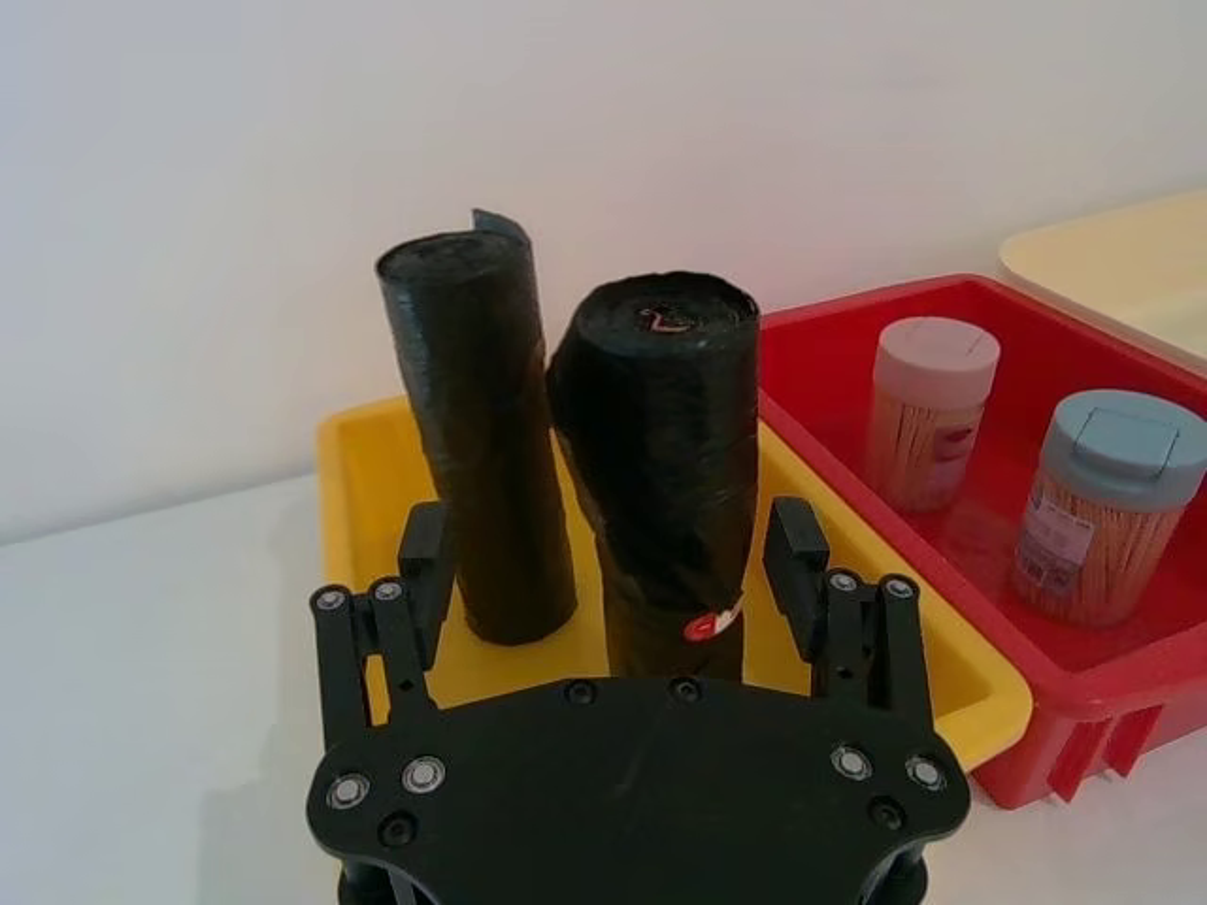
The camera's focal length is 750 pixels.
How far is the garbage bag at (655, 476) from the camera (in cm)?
20.7
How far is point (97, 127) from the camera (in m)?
0.315
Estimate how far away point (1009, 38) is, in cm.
44.1
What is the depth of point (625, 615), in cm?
23.3
